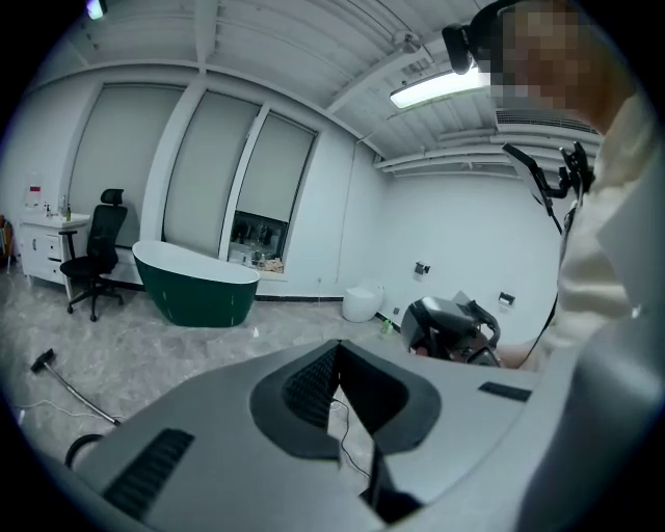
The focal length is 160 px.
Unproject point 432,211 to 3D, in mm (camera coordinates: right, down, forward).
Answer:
(1386, -772, 1990)

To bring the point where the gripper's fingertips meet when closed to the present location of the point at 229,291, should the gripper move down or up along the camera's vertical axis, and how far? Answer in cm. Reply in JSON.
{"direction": "down", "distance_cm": 17.8}

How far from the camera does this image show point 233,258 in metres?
1.893

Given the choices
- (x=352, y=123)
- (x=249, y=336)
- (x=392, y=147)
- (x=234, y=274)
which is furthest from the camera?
(x=392, y=147)

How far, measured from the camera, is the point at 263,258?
79.71 inches

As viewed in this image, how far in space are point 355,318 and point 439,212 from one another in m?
1.930

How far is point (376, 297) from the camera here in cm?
227.5

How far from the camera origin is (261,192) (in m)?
1.851

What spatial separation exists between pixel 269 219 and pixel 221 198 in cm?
67.5

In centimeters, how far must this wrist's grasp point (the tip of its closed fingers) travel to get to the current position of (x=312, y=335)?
176.4

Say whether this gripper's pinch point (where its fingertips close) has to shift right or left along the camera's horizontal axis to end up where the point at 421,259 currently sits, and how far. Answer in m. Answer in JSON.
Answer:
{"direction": "right", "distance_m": 1.206}

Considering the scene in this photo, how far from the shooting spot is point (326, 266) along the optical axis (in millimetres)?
2504

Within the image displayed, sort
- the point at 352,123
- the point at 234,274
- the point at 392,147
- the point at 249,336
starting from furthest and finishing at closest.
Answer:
the point at 392,147 → the point at 352,123 → the point at 234,274 → the point at 249,336

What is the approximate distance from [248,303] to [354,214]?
78.48 inches

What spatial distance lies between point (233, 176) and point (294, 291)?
178.7cm

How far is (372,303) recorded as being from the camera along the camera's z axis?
224.1 centimetres

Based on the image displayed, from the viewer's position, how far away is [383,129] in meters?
1.832

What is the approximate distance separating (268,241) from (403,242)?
2.019m

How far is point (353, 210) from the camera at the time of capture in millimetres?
2463

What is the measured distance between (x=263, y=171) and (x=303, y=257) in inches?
51.01

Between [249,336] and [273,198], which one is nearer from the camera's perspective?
[249,336]

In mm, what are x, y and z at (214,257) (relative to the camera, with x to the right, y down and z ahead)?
(-1562, -103, 1735)

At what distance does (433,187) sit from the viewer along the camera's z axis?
1982 millimetres

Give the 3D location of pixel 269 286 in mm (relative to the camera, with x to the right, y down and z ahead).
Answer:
(-933, 297, 2108)

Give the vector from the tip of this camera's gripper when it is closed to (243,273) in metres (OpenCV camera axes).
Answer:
(-1.042, 0.043, 1.507)

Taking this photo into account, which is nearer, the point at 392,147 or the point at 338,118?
the point at 338,118

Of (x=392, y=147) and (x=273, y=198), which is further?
(x=392, y=147)
